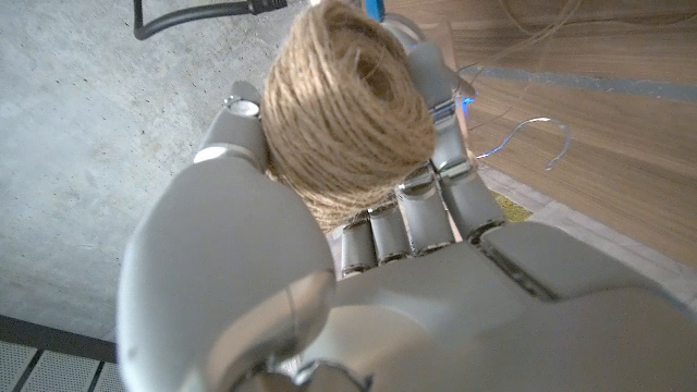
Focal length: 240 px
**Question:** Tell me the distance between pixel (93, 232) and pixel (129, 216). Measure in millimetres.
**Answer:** 122 millimetres

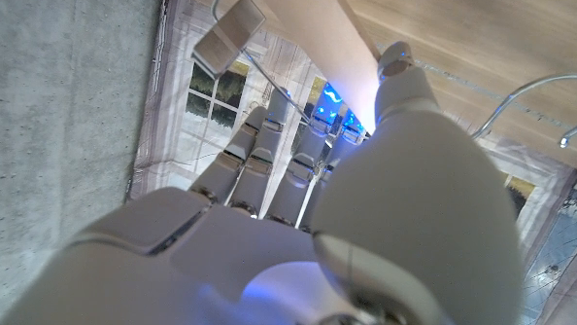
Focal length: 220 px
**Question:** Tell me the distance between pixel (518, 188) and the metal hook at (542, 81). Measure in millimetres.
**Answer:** 554 millimetres

